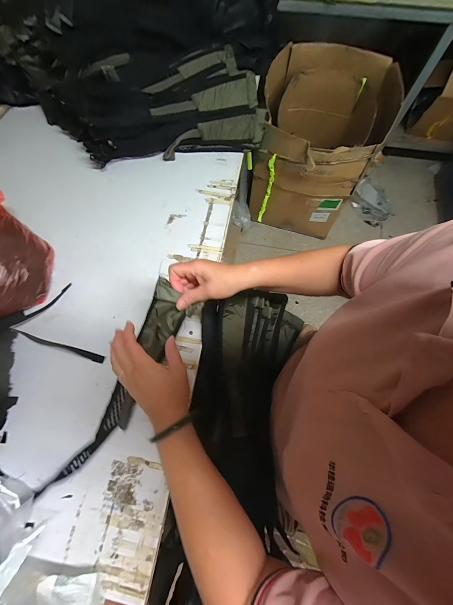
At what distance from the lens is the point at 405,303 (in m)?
0.235

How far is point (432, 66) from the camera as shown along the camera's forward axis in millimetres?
1158

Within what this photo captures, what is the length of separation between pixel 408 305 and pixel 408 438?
0.390ft

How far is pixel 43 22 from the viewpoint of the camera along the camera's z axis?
62.9 centimetres

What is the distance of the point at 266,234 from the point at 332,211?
1.250 ft

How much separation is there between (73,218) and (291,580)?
763mm

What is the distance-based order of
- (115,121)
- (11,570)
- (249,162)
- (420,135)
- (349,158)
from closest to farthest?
1. (11,570)
2. (115,121)
3. (349,158)
4. (249,162)
5. (420,135)

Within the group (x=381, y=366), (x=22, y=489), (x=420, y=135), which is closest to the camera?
(x=381, y=366)

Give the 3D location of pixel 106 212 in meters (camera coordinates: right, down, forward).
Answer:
(-0.303, -0.228, 0.605)

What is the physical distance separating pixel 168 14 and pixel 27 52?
432mm

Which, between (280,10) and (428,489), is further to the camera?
(280,10)

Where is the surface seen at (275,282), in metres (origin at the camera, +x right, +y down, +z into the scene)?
(0.081, -0.033, 0.396)

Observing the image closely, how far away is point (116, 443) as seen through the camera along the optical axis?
0.439 metres

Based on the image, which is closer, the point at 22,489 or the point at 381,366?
the point at 381,366

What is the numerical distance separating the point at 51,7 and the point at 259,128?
2.014 ft

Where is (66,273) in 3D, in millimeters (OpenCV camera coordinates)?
(-364, -66, 546)

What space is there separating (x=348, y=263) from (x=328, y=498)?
304 millimetres

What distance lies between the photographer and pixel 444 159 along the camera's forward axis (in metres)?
1.537

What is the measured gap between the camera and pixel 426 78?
1193mm

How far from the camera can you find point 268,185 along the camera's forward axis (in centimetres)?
114.1

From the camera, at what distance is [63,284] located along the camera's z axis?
0.536 metres

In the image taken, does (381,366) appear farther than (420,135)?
No

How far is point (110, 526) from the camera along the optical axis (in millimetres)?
400
